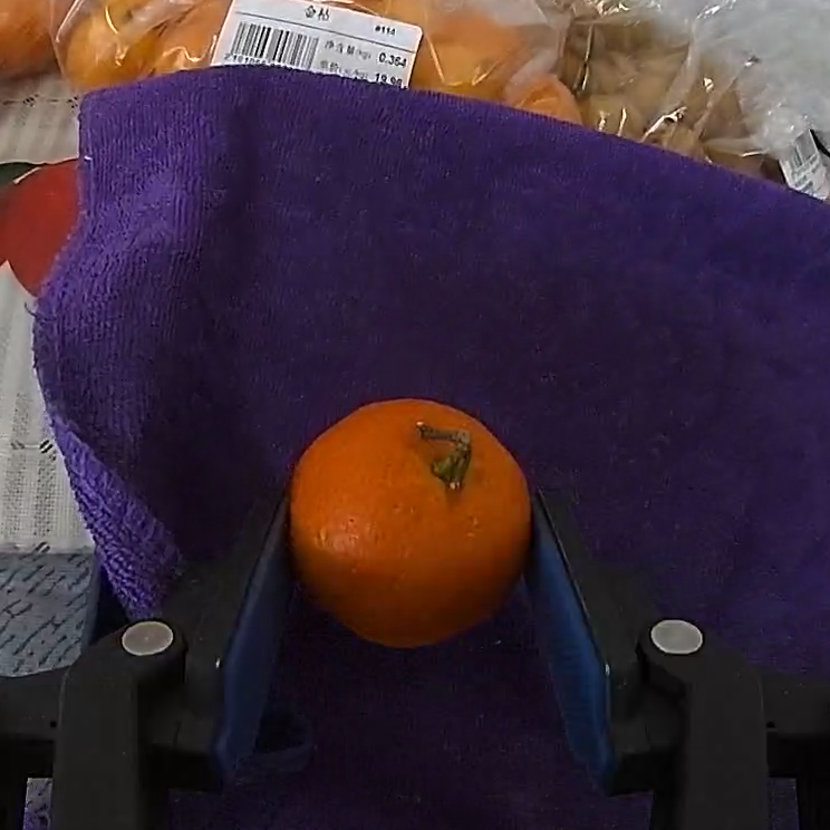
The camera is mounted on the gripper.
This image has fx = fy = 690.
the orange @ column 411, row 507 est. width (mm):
37
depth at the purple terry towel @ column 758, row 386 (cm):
18
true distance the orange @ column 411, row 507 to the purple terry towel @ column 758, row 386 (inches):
5
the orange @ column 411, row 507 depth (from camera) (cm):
10
